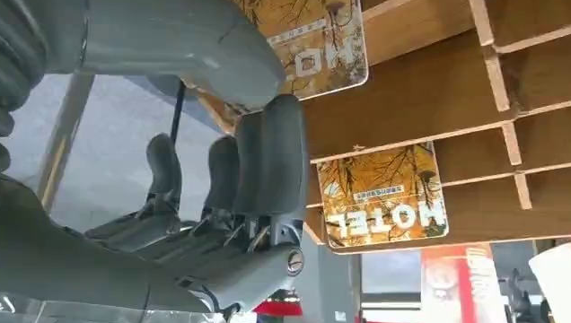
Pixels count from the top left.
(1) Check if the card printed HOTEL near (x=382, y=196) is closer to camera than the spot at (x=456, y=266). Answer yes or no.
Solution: Yes
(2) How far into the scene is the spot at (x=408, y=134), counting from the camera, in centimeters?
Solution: 15.2 cm
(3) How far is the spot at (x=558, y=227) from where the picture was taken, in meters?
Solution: 0.156 m
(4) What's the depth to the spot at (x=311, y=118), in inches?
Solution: 7.2 in
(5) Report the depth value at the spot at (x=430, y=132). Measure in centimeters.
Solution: 14.7 cm
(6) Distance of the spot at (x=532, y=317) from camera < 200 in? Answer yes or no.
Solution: Yes
